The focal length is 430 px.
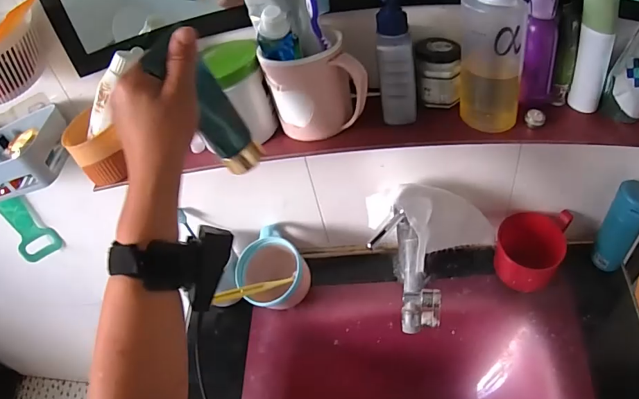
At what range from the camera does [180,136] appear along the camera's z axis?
30.1 cm

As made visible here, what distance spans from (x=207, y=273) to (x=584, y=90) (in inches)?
17.59

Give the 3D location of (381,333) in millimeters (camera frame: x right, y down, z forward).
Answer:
(100, 216, 661)

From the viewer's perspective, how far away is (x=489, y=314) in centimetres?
62.4

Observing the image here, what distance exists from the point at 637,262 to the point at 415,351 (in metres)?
0.481

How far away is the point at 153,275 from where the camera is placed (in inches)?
11.73

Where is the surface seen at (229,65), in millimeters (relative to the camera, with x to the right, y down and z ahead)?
(-89, -137, 407)

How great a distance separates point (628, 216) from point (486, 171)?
8.98 inches

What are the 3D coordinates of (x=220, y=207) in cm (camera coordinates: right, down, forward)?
(-15.7, 1.1, 67.0)

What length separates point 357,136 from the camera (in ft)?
1.489

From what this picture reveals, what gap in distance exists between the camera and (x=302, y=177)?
61.6 centimetres

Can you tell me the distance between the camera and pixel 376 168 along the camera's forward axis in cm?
59.6

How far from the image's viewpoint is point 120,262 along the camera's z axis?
28.8 centimetres

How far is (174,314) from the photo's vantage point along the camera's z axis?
318mm

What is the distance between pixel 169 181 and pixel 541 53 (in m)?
0.381

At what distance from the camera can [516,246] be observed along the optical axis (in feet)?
2.134

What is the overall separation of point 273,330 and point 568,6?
610 mm
